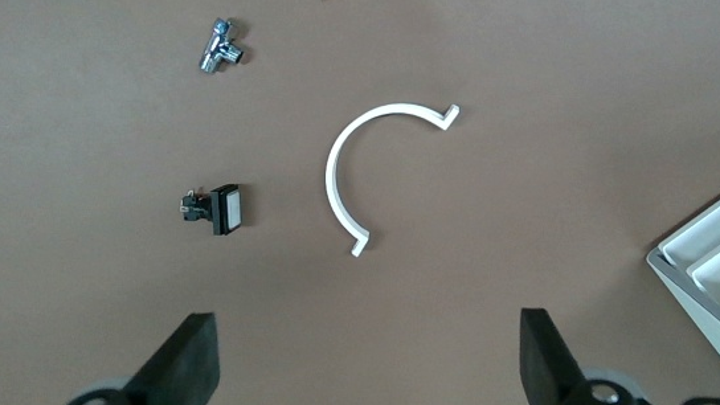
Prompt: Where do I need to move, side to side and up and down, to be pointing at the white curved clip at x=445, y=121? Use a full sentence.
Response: Depth aside, aligning with the white curved clip at x=445, y=121 needs a move of 0.054 m right and 0.035 m up.

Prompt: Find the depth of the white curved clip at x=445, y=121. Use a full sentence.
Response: Along the camera's viewing axis, the white curved clip at x=445, y=121 is 0.546 m out.

